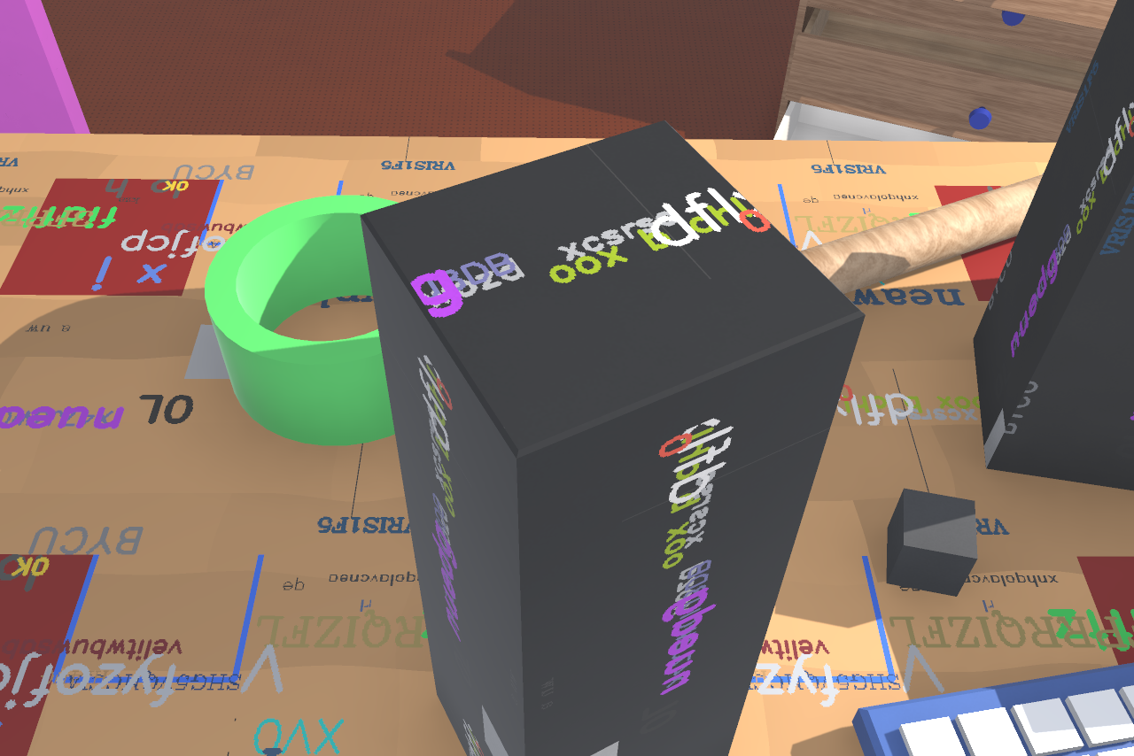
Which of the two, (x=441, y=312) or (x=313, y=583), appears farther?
(x=313, y=583)

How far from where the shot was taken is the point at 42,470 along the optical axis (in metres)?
0.42

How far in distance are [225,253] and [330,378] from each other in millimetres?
79

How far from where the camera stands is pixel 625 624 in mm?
231

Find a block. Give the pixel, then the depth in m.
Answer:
(931,542), 0.375 m

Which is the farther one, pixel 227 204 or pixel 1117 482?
pixel 227 204

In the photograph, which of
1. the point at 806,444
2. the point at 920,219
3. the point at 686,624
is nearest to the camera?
the point at 806,444

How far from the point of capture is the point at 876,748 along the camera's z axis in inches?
13.31

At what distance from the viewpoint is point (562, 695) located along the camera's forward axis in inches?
9.45

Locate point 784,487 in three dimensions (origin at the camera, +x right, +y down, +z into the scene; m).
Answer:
(0.045, 0.023, 0.224)

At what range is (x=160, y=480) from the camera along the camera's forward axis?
0.42m

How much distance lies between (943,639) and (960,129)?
1191 millimetres

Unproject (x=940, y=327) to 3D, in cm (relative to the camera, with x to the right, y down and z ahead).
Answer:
(16.8, -2.3, 48.3)

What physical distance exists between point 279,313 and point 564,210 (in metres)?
0.29

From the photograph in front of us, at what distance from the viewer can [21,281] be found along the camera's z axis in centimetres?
49.3

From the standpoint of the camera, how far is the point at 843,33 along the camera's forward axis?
5.269 feet

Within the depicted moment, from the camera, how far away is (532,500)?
18.0 centimetres

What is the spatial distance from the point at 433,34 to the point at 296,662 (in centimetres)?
160.8
